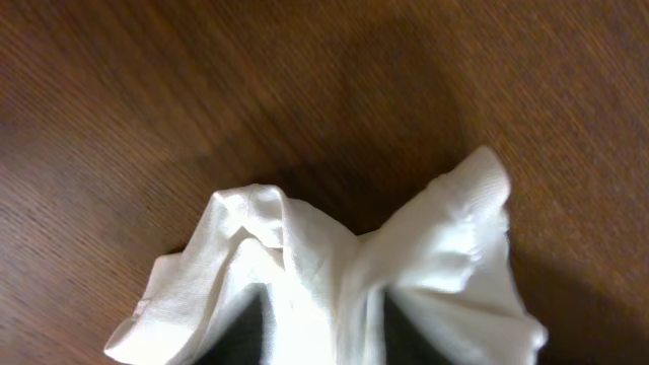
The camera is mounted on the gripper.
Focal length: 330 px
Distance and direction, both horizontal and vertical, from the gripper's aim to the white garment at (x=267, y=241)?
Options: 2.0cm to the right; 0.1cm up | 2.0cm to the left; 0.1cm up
2.0cm to the left; 0.1cm up
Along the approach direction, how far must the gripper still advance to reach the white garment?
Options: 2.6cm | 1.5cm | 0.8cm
2.6cm
